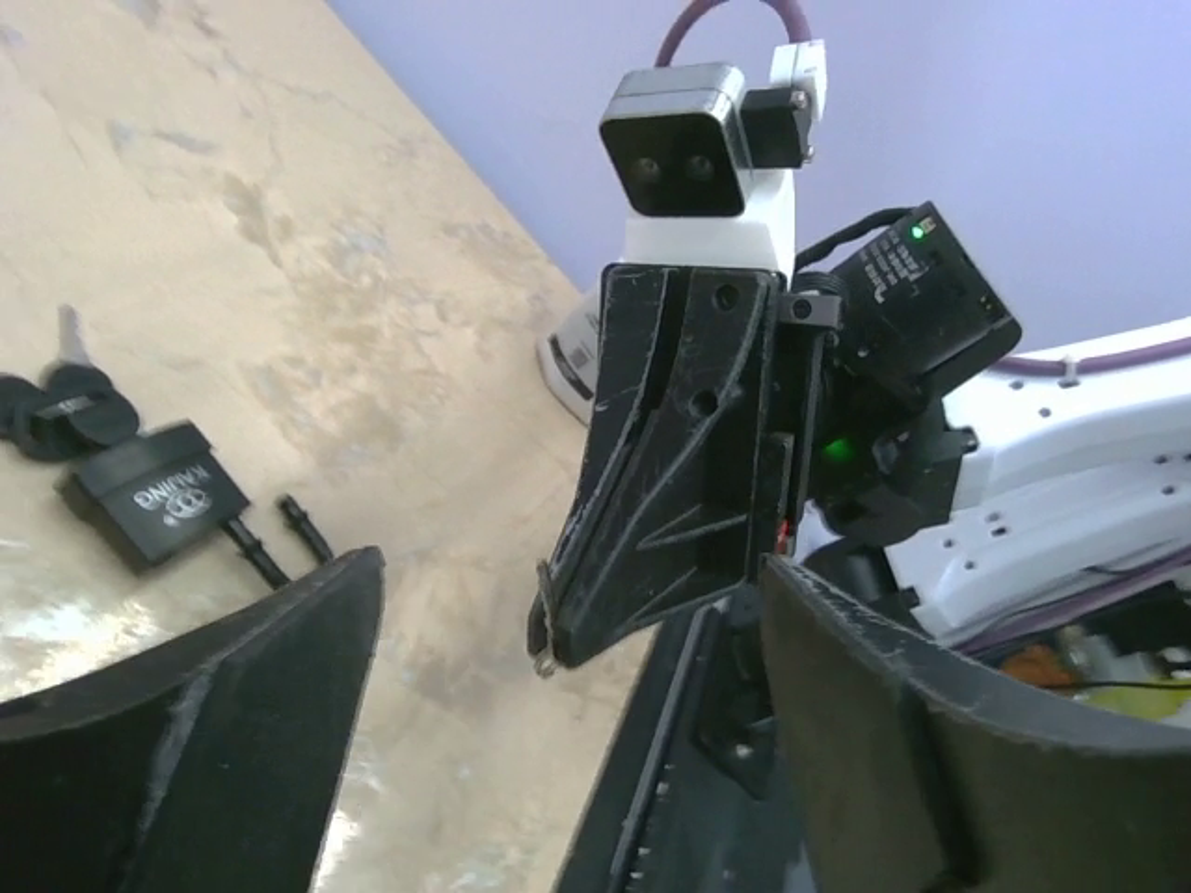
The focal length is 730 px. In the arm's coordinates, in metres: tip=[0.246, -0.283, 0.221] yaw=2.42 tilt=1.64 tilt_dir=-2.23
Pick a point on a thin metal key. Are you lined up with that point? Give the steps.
Thin metal key: at (546, 594)
Spot straight below the gripper: (187, 848)
Gap right in the picture ≈ 0.018 m
Gap up in the picture ≈ 0.019 m
Picture right, in the arm's axes = (cos(yaw), sin(yaw)) = (cos(2.42), sin(2.42)) = (-0.751, 0.661)
Picture up, in the arm's axes = (-sin(yaw), cos(yaw)) = (-0.661, -0.751)
Move = gap right * picture right + gap up * picture up = 0.018 * (-0.751, 0.661) + 0.019 * (-0.661, -0.751) = (-0.026, -0.002) m
New position = tip + move = (0.246, -0.283) + (-0.026, -0.002) = (0.220, -0.285) m
Length of the move = sqrt((-0.026)^2 + (-0.002)^2) = 0.026 m
Lined up (within 0.02 m)? 0.026 >= 0.02, so no
